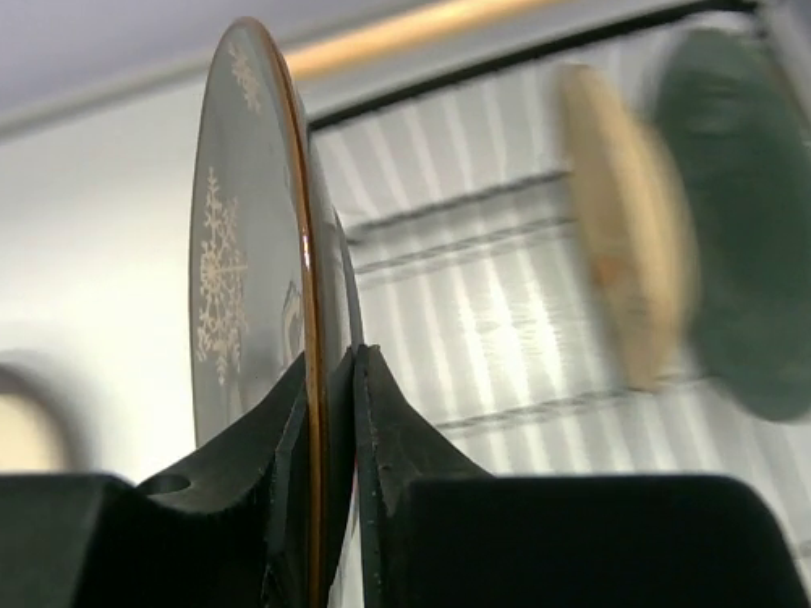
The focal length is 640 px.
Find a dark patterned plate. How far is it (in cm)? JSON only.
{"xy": [779, 254], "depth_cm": 30.5}
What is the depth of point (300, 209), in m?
0.135
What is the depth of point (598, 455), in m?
0.443
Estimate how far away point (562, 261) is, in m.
0.495
